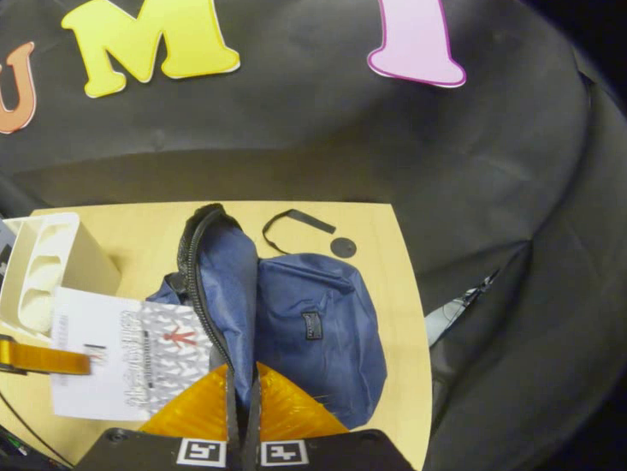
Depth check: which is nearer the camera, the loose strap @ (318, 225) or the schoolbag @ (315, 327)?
The schoolbag

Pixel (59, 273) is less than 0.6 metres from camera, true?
Yes

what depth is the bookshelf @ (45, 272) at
28.7 centimetres

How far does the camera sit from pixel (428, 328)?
110.9 centimetres

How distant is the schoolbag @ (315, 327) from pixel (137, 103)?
58.2 centimetres

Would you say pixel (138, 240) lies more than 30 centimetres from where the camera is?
Yes

